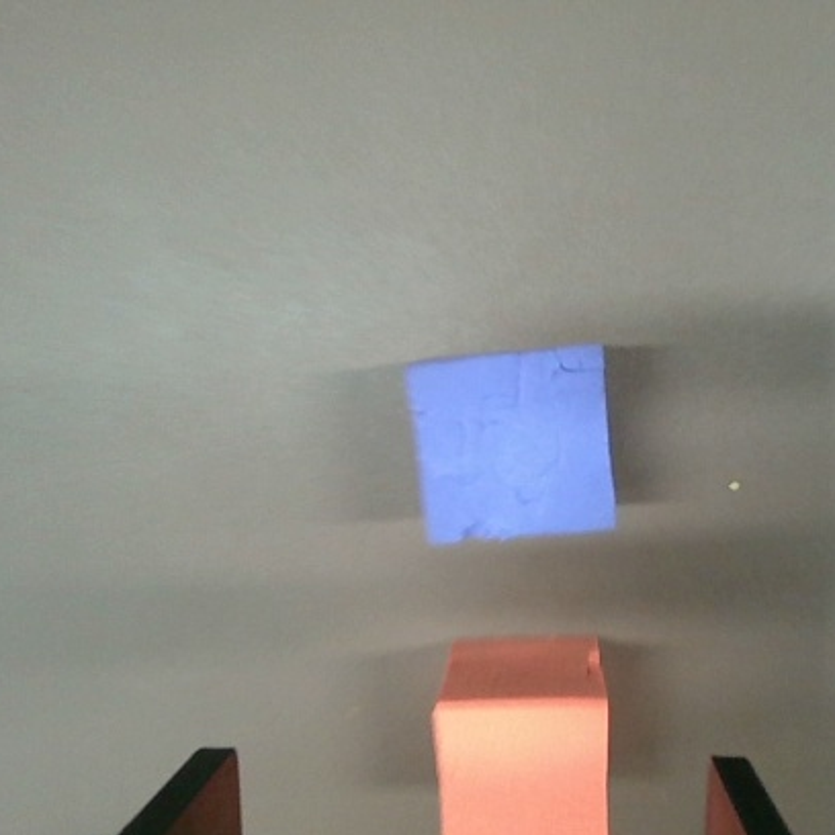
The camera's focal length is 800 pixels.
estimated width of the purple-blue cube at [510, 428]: 2 inches.
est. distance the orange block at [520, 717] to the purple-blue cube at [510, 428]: 4 inches.
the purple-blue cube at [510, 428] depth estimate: 10 inches.
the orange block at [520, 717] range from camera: 10 inches.
